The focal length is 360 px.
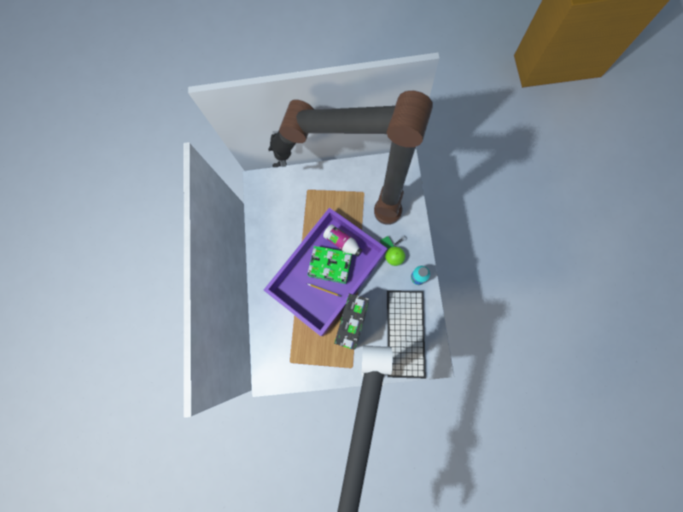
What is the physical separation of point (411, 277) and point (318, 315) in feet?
1.191

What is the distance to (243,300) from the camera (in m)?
1.645

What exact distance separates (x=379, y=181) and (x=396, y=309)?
1.645 feet

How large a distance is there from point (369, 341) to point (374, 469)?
2.839ft

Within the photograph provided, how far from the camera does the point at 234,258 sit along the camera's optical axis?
1.584m

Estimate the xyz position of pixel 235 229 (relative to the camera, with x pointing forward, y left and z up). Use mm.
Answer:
(1641, 479, 121)

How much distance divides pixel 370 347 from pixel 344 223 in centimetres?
63.2

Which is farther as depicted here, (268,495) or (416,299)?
(268,495)

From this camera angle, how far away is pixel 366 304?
111.0 centimetres

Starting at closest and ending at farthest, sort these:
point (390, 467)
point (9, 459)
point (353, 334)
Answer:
point (353, 334) < point (390, 467) < point (9, 459)

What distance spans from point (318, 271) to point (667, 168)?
81.02 inches

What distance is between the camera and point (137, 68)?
2386 millimetres

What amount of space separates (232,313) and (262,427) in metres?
0.720

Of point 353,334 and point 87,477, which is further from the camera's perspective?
point 87,477

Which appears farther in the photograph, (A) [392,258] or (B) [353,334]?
(A) [392,258]

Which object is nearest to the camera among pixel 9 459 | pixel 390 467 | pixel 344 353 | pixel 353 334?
pixel 353 334

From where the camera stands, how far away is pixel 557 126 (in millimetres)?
2093

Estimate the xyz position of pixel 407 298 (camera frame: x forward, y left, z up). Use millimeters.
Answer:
(1298, -236, -151)

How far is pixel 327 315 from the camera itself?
1316 mm

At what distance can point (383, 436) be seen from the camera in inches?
70.31

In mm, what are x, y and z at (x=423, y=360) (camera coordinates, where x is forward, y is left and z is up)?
(1249, -282, -359)

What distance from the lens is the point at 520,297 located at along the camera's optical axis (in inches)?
74.47

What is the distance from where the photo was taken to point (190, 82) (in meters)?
2.333
